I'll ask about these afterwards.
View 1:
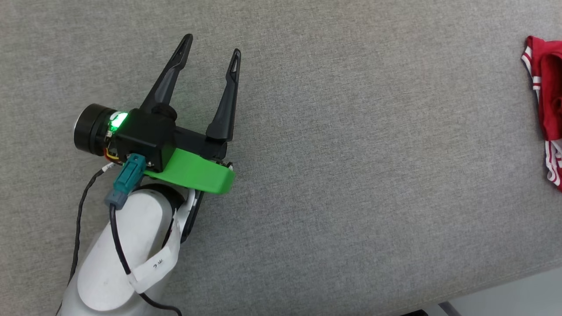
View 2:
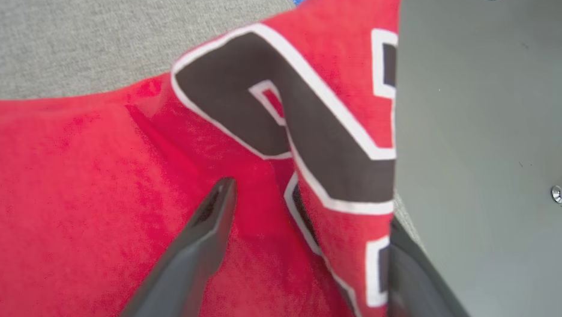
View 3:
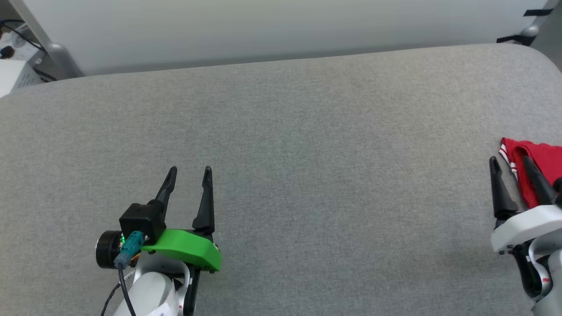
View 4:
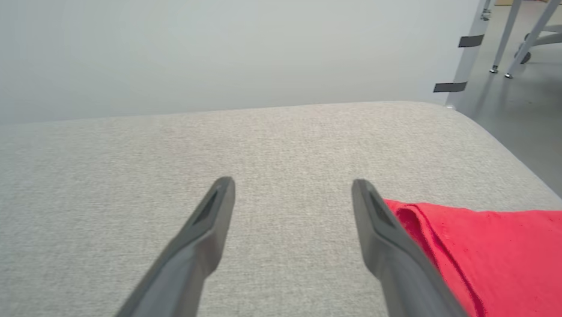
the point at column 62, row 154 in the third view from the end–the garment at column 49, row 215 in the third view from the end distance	2.5cm.
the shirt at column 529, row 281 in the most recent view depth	17.1cm.
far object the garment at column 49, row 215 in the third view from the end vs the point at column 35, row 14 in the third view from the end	The point at column 35, row 14 in the third view from the end.
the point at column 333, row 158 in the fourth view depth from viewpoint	30.7cm.
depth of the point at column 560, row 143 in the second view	75.4cm.
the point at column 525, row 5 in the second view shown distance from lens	89.8cm.
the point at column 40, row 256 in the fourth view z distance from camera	21.6cm.
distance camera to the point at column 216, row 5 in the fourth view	50.9cm.
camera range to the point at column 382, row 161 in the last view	30.2cm.
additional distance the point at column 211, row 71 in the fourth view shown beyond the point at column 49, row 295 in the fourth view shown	39.3cm.
